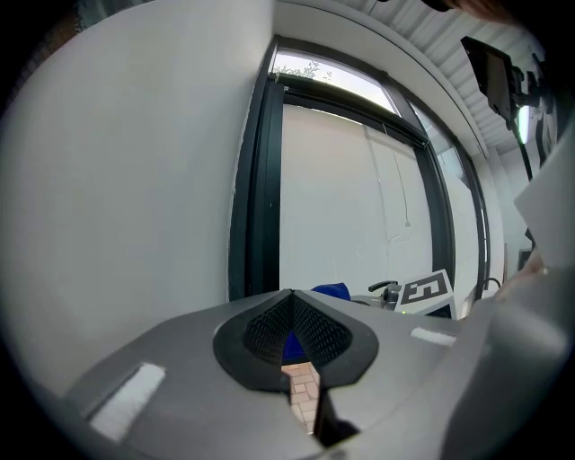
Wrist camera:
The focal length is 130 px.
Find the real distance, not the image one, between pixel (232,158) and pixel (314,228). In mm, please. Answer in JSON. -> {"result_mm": 268}
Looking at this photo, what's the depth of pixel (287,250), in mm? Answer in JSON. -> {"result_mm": 351}
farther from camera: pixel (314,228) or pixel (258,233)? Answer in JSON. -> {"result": "pixel (314,228)"}
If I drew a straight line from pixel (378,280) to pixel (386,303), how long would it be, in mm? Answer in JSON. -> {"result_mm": 322}
